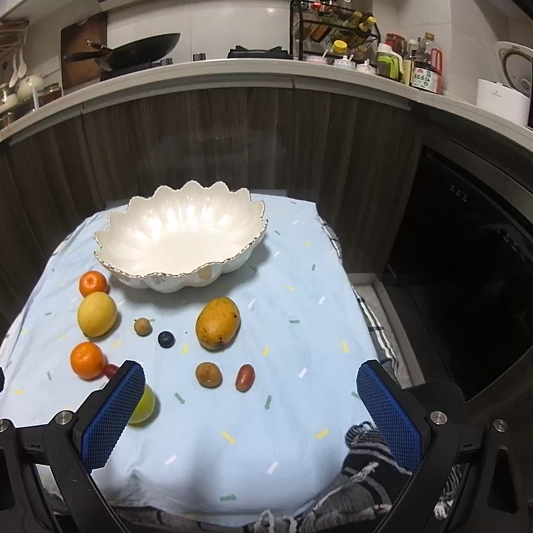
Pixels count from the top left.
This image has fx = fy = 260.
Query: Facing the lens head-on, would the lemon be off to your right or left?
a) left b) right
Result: b)
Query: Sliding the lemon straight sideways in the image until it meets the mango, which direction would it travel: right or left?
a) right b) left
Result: a)
